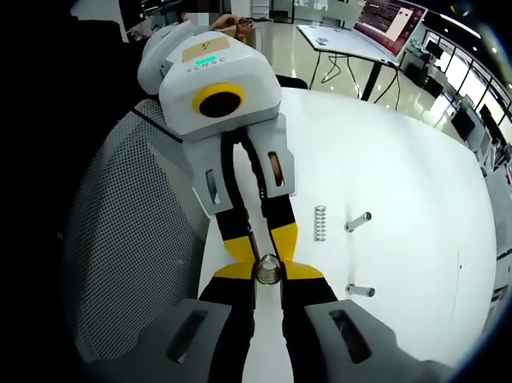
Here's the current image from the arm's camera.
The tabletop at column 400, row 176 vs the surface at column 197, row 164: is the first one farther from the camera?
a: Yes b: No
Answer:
a
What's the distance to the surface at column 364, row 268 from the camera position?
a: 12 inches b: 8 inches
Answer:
b
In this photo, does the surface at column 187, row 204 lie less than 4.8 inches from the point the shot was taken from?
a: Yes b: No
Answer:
b
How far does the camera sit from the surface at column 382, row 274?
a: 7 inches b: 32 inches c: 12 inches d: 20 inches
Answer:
a
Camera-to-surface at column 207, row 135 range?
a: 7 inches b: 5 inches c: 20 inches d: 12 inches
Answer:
b
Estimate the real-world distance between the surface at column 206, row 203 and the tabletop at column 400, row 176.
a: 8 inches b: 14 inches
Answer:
b
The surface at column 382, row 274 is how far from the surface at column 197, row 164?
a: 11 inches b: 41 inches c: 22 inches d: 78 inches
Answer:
a
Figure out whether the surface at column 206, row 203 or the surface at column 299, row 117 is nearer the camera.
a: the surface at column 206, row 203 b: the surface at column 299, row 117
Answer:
a
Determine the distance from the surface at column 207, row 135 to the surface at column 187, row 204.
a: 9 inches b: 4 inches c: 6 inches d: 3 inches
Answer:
c
